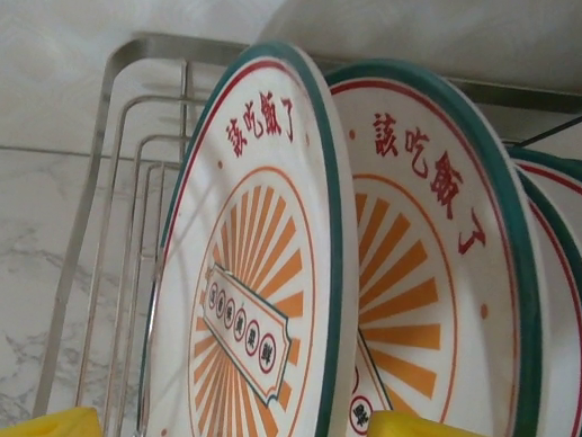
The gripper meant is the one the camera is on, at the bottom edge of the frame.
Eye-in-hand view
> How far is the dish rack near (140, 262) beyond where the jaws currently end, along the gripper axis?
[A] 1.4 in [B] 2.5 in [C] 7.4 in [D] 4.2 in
C
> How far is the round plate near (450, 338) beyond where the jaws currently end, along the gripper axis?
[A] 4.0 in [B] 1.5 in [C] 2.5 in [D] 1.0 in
D
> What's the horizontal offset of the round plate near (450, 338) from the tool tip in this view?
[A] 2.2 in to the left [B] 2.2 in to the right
B
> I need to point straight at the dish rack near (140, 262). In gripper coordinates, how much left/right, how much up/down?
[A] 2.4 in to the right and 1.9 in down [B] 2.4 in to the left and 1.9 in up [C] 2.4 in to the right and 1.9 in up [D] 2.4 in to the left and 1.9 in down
D
